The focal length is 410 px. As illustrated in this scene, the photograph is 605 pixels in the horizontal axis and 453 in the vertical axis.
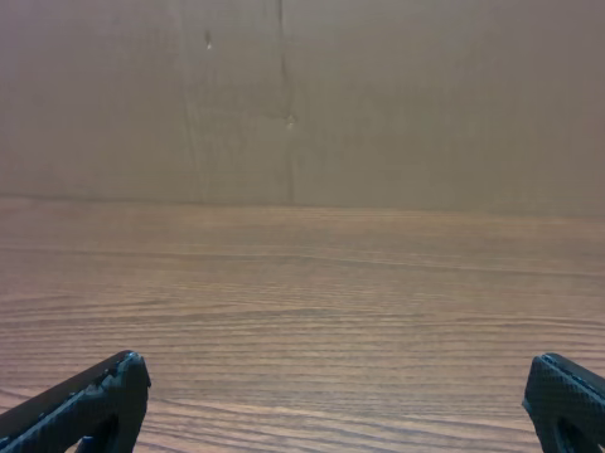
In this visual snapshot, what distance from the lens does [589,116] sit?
52.0cm

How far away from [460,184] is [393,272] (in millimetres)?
214

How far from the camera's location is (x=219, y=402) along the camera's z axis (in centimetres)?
31.7

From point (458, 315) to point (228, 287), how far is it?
243 millimetres

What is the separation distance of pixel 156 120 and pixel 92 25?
14.2 cm

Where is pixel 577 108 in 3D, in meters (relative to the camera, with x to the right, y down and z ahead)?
(0.371, -0.159, 0.517)

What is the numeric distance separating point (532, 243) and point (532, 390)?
1.613 feet

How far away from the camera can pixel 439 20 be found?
501 millimetres

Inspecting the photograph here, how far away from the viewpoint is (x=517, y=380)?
1.033ft

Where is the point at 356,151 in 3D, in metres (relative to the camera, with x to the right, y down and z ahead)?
(0.079, -0.110, 0.594)

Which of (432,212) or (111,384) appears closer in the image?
(111,384)

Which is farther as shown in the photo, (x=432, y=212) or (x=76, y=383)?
(x=432, y=212)

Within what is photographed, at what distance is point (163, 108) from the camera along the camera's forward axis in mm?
610

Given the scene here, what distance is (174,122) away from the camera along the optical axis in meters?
0.616

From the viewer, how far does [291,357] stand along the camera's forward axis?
0.354 m

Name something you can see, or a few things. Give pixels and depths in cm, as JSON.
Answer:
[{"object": "brown cardboard wall", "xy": [340, 101], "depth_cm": 56.5}]

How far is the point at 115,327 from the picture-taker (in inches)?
15.89

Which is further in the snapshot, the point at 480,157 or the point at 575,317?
the point at 480,157
